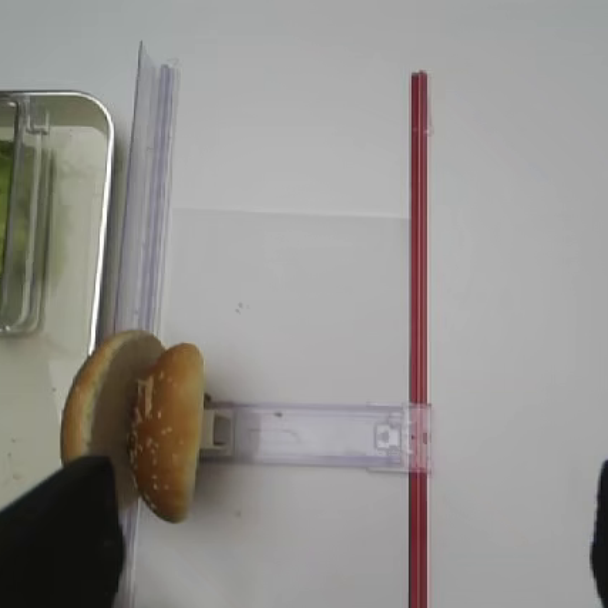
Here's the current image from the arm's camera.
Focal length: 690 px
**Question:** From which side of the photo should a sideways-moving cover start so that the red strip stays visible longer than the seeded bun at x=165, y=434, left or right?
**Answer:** Left.

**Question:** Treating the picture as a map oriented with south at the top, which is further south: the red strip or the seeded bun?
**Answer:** The red strip.

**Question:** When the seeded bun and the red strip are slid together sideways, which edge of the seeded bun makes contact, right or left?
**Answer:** Right.

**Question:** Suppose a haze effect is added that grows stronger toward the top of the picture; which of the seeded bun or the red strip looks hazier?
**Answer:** The red strip.

